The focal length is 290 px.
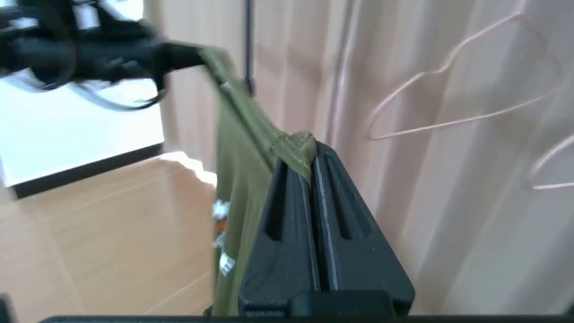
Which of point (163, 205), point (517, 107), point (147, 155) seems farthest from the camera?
point (147, 155)

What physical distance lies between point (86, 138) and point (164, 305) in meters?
1.12

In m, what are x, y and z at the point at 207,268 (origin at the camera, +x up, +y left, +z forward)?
(-0.426, 0.307, 1.145)

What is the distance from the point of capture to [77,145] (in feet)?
5.25

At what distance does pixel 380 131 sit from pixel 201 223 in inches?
36.26

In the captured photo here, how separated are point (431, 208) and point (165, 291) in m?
0.96

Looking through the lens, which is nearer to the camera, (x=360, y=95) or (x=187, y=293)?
(x=360, y=95)

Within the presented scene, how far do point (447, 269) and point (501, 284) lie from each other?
13.4 cm

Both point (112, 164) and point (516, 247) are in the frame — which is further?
point (112, 164)

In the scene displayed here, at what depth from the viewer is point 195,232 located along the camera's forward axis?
51.30 inches

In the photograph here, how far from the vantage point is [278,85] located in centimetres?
95.9

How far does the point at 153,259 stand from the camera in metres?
1.18

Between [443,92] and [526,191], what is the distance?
30.2 cm

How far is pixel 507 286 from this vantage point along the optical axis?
79.3 cm

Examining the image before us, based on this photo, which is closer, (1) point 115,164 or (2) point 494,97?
(2) point 494,97

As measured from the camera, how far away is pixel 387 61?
0.73 meters

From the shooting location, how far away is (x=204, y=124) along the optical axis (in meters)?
1.32

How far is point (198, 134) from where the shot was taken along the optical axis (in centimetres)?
138.2

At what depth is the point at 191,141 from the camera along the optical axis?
1.45m

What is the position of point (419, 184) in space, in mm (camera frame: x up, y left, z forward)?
(-67, -382, 825)

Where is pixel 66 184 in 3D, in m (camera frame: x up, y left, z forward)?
(-0.131, 1.215, 1.594)

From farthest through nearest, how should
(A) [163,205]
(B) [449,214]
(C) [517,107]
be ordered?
(A) [163,205]
(B) [449,214]
(C) [517,107]

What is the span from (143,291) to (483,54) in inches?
49.93
